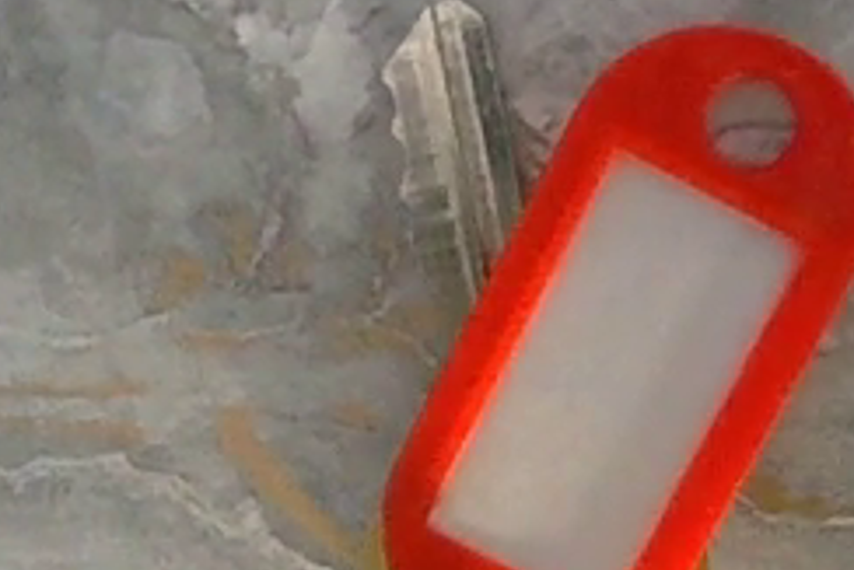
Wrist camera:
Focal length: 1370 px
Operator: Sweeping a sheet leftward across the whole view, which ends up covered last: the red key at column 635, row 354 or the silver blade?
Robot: the silver blade
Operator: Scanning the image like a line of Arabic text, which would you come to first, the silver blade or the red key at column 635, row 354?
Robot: the red key
